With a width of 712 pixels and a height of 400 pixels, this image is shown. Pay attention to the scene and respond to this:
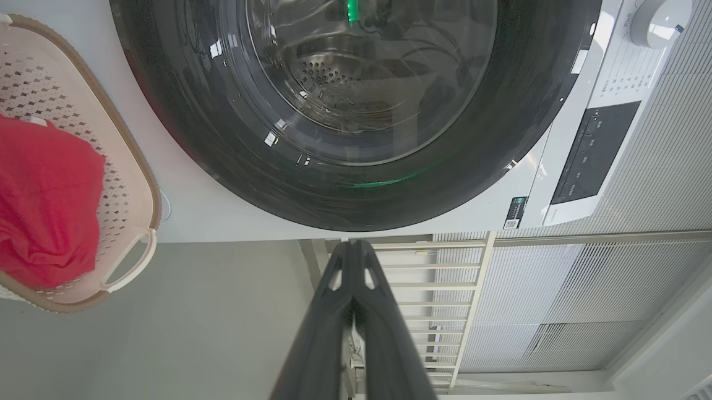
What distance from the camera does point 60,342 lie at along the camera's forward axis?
40.8 cm

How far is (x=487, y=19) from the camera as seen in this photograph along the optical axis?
305 millimetres

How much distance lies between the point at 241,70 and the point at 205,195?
20.3 cm

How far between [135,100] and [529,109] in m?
0.474

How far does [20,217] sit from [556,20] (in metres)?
0.552

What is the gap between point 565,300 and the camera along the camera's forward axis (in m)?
1.779

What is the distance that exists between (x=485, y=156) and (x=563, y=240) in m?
1.439

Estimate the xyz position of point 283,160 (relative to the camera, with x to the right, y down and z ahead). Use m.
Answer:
(-0.095, -0.052, 0.391)

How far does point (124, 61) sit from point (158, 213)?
21.0cm

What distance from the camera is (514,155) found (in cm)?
35.4

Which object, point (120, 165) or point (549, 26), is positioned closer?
point (549, 26)

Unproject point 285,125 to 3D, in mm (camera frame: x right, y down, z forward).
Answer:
(-96, -103, 409)

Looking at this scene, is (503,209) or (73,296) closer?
(73,296)

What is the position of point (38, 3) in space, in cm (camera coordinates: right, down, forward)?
(-35.5, -22.1, 30.4)

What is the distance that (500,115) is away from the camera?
1.116 ft

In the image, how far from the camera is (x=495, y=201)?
446mm

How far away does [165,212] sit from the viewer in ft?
1.601

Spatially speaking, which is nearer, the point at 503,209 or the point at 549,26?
the point at 549,26

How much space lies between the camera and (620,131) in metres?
0.396

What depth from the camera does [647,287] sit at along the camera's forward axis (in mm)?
1688

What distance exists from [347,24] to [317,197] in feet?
0.711
